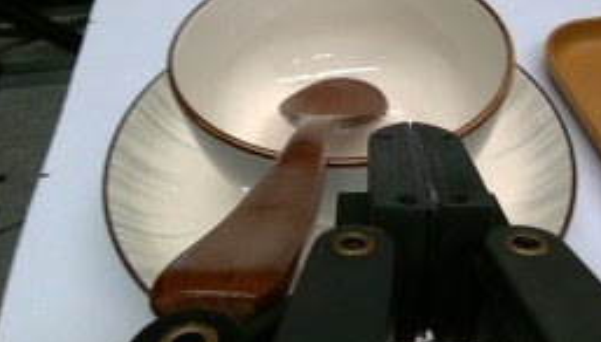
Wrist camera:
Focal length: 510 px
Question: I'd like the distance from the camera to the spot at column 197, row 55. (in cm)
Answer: 18.9 centimetres

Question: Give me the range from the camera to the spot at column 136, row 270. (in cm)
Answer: 17.0 centimetres

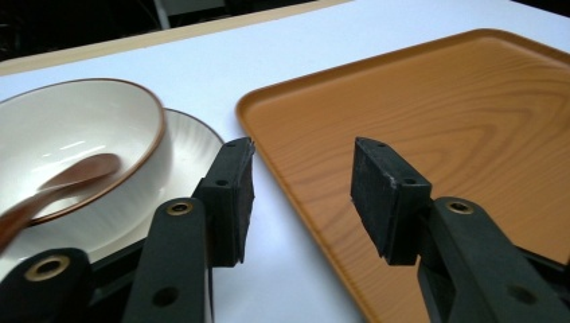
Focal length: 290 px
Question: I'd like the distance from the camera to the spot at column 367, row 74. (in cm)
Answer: 32.7 centimetres

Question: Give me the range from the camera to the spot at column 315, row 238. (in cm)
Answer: 17.7 centimetres

